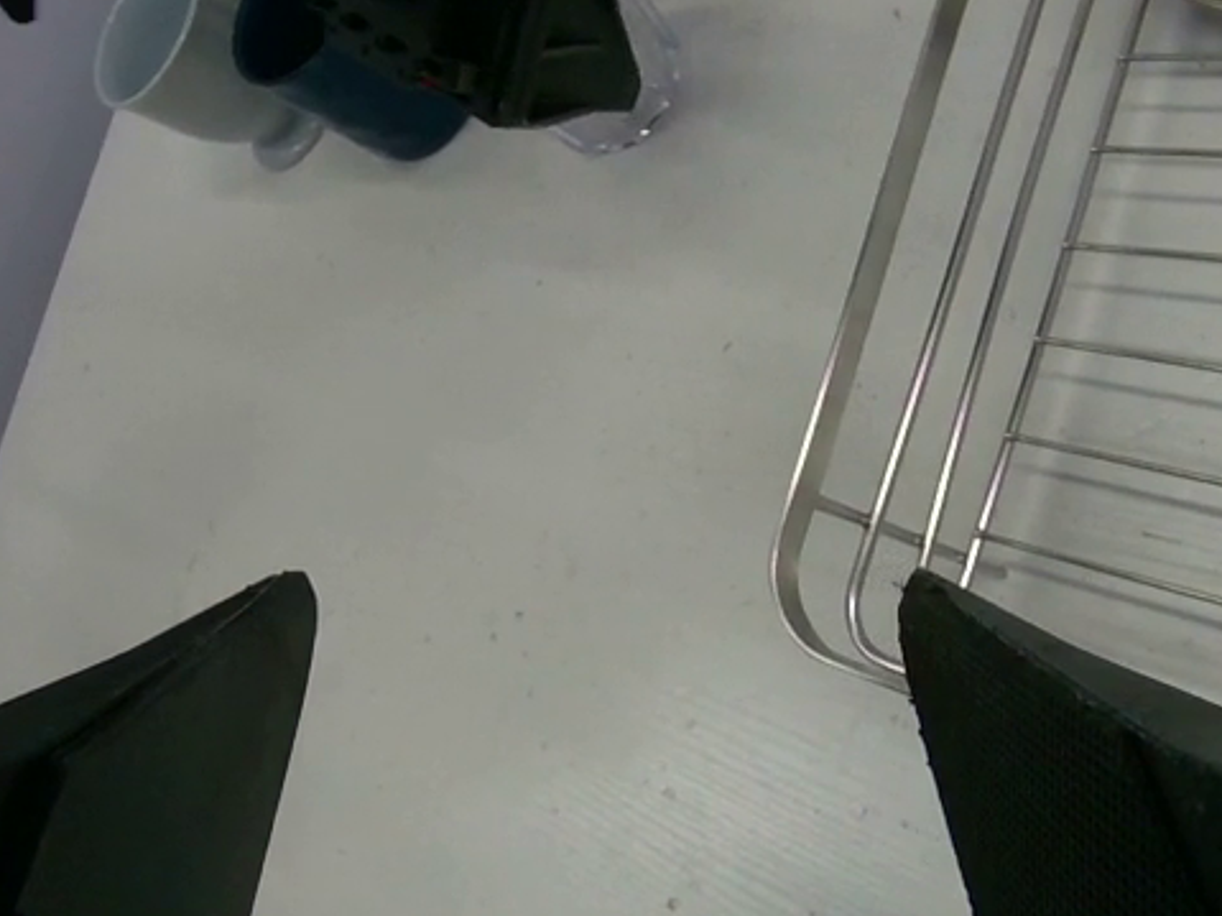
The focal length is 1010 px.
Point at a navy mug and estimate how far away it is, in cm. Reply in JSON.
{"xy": [417, 113], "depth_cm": 46.7}
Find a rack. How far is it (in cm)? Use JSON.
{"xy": [1113, 394], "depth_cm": 29.6}
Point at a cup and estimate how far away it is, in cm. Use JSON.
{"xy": [167, 70], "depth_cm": 47.3}
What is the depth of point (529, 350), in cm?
43.0
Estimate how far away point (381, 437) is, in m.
0.470
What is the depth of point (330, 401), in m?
0.496
